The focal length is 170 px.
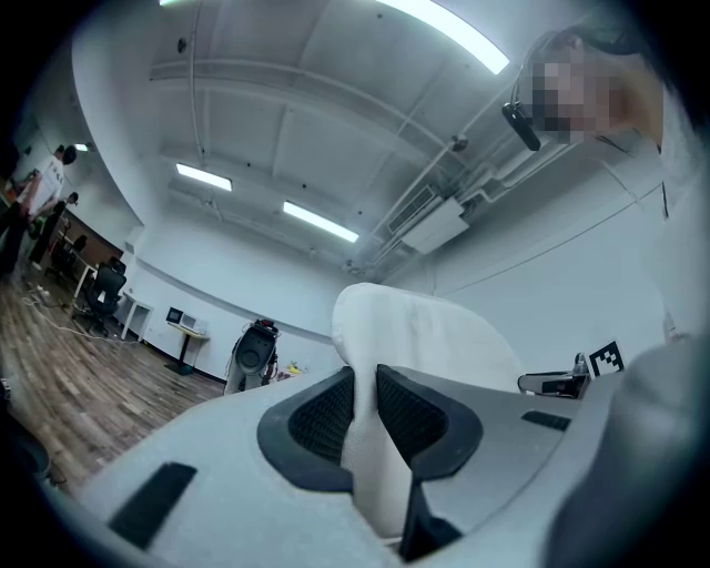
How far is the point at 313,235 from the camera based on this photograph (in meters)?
3.335

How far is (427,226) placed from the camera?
82.72 inches

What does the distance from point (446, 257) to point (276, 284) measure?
311.2 cm

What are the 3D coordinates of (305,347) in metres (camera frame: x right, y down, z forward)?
(-1.050, 1.237, 3.078)

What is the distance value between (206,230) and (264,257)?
1.498 m

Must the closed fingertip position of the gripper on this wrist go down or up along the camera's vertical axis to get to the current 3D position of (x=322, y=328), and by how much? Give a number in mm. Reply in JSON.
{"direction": "down", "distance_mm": 840}

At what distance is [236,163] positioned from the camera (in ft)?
7.024

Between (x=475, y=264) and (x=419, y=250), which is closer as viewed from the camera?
(x=475, y=264)

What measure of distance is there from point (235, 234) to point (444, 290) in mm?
4099

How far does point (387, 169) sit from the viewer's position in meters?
2.061

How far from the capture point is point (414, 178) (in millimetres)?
2082

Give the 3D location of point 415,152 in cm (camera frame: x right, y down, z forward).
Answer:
(68.7, -162.6, 169.6)

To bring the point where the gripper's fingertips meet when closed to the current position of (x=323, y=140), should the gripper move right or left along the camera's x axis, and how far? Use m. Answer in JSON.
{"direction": "left", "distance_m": 0.496}

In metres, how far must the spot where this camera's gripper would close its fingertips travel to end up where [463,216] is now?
2.375

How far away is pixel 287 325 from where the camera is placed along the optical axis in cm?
304.3

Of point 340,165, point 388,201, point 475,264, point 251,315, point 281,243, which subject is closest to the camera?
point 475,264

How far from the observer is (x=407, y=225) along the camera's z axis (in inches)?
87.95

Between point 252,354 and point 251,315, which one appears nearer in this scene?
point 252,354

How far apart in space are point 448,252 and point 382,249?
117.3cm

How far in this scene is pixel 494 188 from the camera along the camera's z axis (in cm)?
163.4

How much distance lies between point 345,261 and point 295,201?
4.602 feet

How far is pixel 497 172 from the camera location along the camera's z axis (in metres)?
1.220

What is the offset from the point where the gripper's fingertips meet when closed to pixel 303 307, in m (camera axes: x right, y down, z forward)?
(-1.126, 0.414, 3.128)

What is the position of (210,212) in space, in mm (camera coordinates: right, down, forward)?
(-3284, -1590, 2806)

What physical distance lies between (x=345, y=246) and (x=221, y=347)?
10.207 ft

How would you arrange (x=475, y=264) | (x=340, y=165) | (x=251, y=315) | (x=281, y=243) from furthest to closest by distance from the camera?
(x=281, y=243)
(x=251, y=315)
(x=340, y=165)
(x=475, y=264)

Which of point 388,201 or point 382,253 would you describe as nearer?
point 388,201
